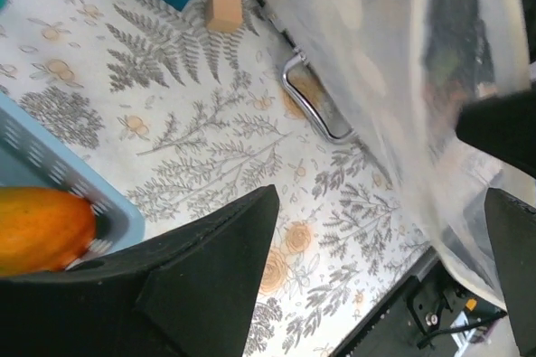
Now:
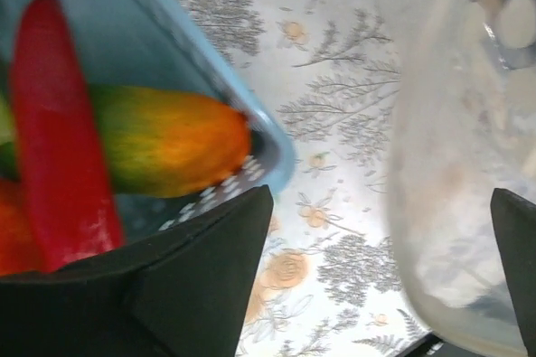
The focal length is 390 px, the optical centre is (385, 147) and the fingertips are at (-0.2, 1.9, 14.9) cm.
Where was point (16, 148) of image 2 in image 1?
out of view
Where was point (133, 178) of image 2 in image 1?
out of view
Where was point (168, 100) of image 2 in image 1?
[3, 194]
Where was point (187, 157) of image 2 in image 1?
[26, 244]
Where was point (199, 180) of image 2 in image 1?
[37, 267]
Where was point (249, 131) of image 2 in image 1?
[94, 214]
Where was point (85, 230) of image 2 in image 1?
out of view
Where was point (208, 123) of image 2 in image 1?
[49, 208]
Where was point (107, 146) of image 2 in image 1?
out of view
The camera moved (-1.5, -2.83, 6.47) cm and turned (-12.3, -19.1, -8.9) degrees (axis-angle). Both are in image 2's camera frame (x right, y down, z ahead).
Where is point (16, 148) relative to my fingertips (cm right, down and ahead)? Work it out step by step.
Match in image 1: out of view, so can't triangulate
Depth by eye ≈ 16.9 cm
Right of the camera ≈ -16.2 cm
Down from the camera ≈ 0.0 cm
From the fingertips = (right, down, depth) − fingertips = (-16.2, 0.0, 16.9) − (-0.2, 1.9, 14.9) = (-16.0, -1.9, 2.0) cm
Between the fingers? no
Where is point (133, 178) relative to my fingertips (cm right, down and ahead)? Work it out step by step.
Match in image 1: out of view, so can't triangulate
Depth by eye ≈ 19.3 cm
Right of the camera = (x − centre x) × depth ÷ focal length = (133 − 385) × 19.3 ÷ 390 = -12.5 cm
Down from the camera = (y − centre y) × depth ÷ focal length = (178 − 147) × 19.3 ÷ 390 = 1.5 cm
From the fingertips = (right, down, depth) − fingertips = (-12.5, 1.5, 19.3) − (-0.2, 1.9, 14.9) = (-12.3, -0.4, 4.4) cm
Between the fingers? no
